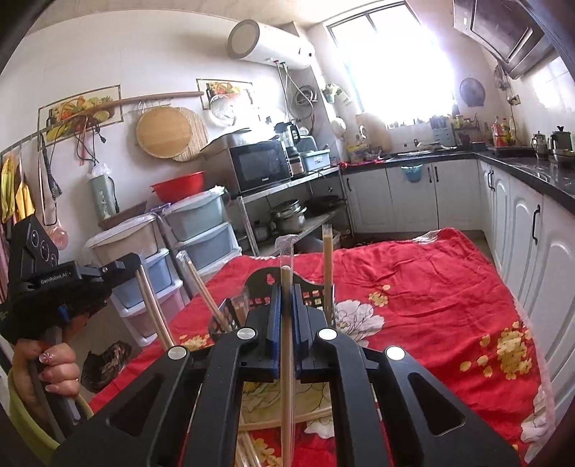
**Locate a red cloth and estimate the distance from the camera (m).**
(431, 305), 0.31 meters

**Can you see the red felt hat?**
No.

